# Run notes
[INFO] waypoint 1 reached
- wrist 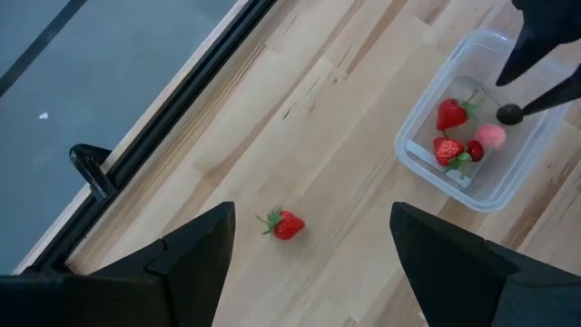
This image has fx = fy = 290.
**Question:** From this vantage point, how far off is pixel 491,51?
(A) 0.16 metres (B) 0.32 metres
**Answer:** B

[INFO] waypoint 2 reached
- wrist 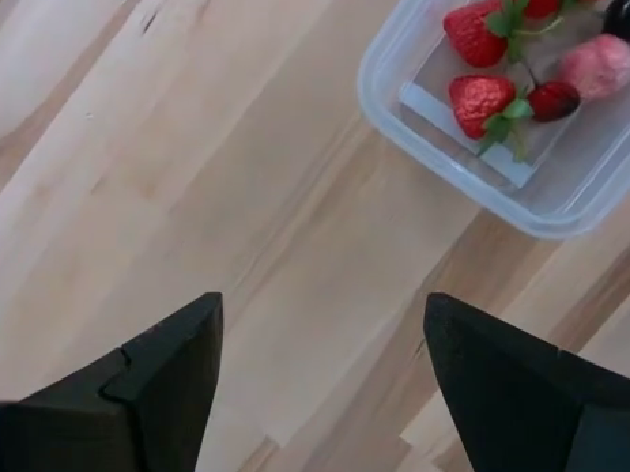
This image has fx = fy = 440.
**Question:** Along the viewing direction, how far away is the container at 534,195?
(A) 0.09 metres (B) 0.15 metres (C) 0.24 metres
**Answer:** C

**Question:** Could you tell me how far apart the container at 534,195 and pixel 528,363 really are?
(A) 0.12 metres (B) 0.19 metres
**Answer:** B

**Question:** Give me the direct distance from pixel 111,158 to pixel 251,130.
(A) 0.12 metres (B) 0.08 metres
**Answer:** B

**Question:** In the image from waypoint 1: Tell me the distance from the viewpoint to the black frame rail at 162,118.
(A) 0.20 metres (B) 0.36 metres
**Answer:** B

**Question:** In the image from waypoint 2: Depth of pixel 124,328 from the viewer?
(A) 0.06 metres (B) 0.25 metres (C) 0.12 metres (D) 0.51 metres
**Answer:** B

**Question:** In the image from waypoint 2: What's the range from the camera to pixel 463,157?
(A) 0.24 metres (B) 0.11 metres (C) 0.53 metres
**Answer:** A

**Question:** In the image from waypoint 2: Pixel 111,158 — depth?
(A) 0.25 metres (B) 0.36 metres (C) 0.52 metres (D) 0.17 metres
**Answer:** A

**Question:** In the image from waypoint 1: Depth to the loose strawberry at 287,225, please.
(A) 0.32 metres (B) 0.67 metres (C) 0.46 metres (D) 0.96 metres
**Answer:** A

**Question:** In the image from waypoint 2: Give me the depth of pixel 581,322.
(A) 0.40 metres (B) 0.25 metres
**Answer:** B

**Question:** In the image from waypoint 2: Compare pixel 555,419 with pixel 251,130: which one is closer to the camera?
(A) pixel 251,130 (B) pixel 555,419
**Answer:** B

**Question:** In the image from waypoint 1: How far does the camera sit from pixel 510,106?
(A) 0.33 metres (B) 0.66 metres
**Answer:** A

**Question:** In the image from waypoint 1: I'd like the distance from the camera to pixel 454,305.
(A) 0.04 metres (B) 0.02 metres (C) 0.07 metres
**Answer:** C

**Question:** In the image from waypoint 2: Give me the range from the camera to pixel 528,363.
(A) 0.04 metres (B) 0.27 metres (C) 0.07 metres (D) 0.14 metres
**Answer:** C

